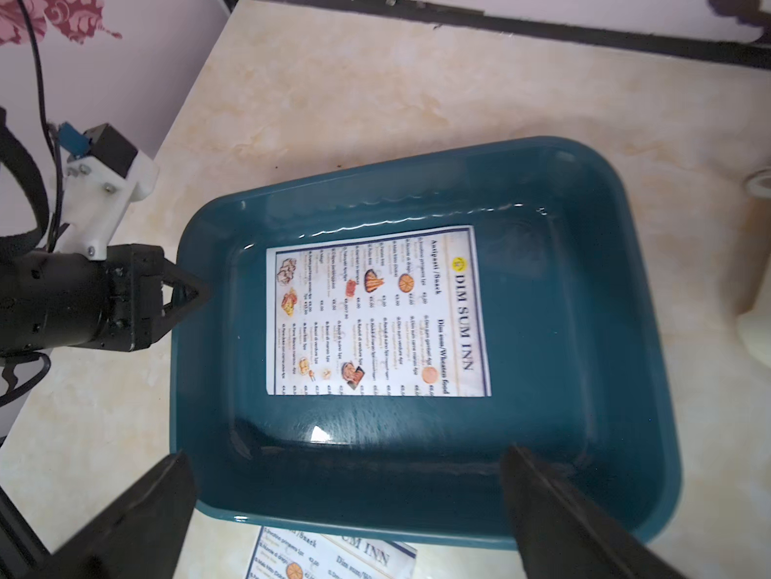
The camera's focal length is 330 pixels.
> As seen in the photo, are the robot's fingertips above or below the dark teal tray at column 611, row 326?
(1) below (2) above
(1)
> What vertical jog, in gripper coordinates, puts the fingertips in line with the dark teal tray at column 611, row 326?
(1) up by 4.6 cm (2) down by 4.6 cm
(2)
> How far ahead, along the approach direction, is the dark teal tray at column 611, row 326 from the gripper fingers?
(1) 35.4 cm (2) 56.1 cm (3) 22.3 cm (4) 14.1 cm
(4)
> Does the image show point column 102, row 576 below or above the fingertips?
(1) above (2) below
(2)
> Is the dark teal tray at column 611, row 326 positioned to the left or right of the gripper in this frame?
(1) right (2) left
(1)
